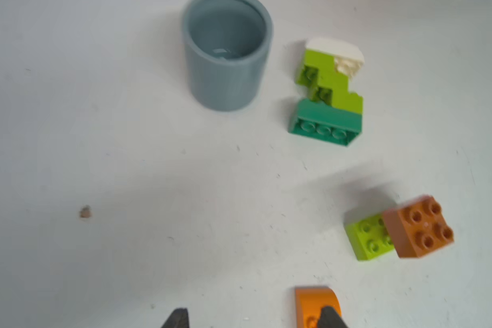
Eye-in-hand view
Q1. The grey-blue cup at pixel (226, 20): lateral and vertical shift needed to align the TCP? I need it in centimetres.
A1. Translate 1.2 centimeters left and 8.5 centimeters up.

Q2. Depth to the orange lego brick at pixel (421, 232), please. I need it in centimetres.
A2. Somewhere near 18.1 centimeters.

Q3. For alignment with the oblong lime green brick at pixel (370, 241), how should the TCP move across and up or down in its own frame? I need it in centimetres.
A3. The gripper should go 11.1 centimeters right and 7.3 centimeters down.

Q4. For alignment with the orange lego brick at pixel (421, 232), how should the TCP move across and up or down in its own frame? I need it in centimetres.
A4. The in-plane displacement from the gripper axis to the orange lego brick at pixel (421, 232) amounts to 12.1 centimeters right and 3.3 centimeters down.

